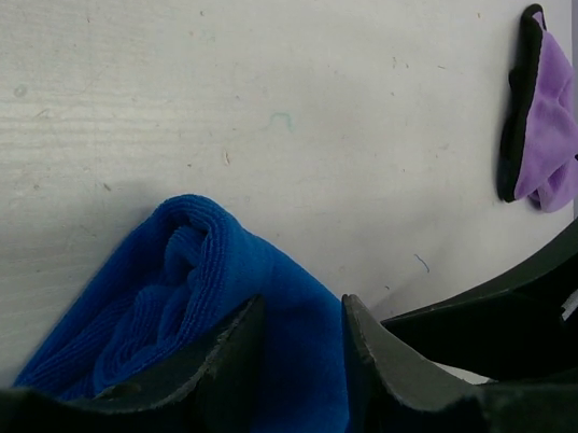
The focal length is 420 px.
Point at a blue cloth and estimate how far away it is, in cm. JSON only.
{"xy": [191, 264], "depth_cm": 13.2}
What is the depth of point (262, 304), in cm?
14.2
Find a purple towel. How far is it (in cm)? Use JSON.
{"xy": [541, 169], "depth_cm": 38.2}
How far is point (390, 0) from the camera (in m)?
0.26
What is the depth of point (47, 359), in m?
0.13
